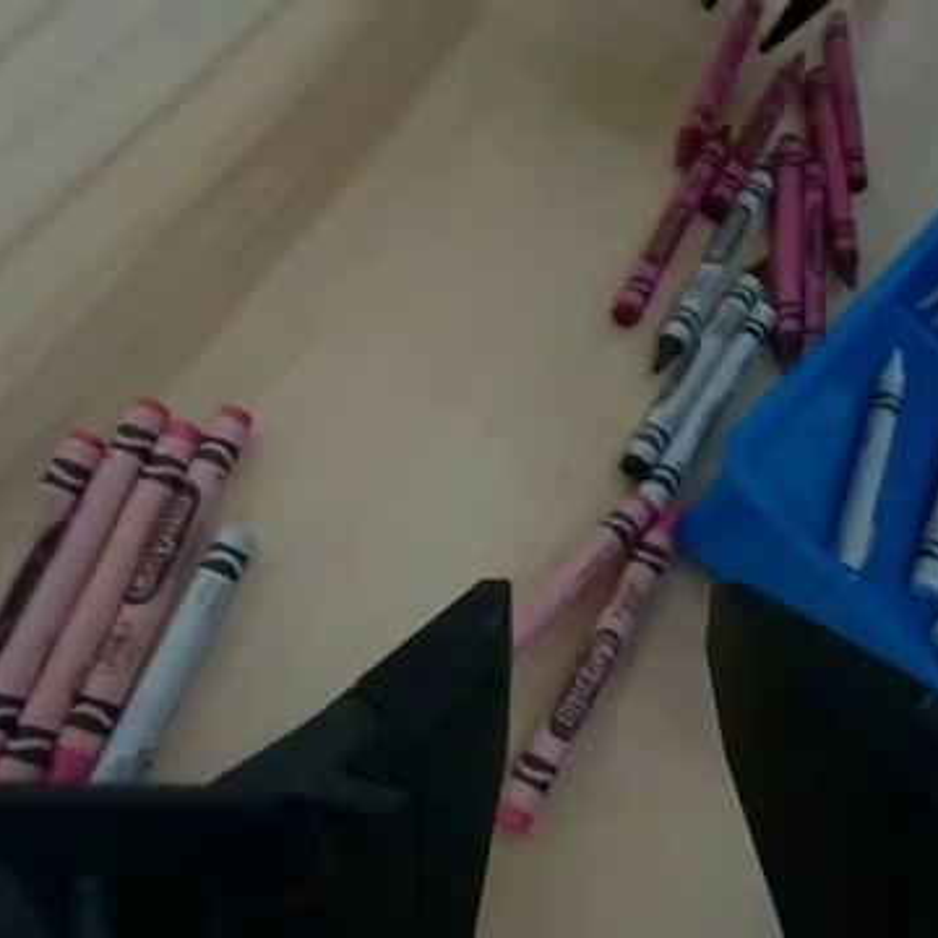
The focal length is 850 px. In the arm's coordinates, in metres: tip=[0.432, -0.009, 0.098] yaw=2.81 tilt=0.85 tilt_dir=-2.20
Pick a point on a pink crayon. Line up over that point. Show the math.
Pink crayon: pixel (587, 683)
Where the gripper would land: (450, 735)
Offset right in the picture ≈ 0.030 m
Offset up in the picture ≈ 0.011 m
Picture right, in the arm's axes = (cos(yaw), sin(yaw)) = (cos(2.81), sin(2.81)) = (-0.946, 0.326)
Picture up, in the arm's axes = (-sin(yaw), cos(yaw)) = (-0.326, -0.946)
Move = offset right × picture right + offset up × picture up = 0.030 × (-0.946, 0.326) + 0.011 × (-0.326, -0.946) = (-0.032, -0.001) m
Goal = tip + move = (0.432, -0.009) + (-0.032, -0.001) = (0.400, -0.010) m
Length of the move = √((-0.032)² + (-0.001)²) = 0.032 m
Lined up before moving (within 0.02 m)? 0.032 ≥ 0.02, so no
